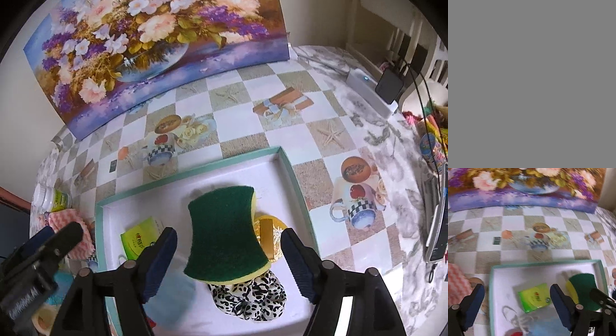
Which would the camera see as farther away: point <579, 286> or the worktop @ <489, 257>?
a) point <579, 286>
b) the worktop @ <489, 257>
b
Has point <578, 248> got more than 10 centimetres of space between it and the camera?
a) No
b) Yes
b
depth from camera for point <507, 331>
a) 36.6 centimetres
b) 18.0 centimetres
b
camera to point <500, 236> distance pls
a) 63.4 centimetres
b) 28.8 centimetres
b
